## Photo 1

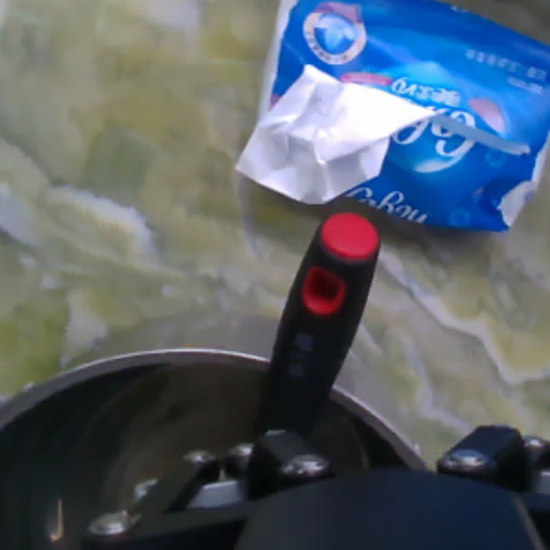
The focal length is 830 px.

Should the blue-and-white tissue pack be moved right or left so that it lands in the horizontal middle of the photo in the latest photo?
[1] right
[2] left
[2] left
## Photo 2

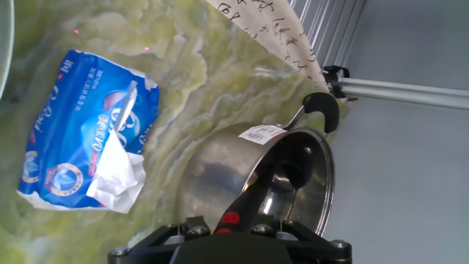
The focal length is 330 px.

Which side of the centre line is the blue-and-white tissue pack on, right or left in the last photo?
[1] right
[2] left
[2] left
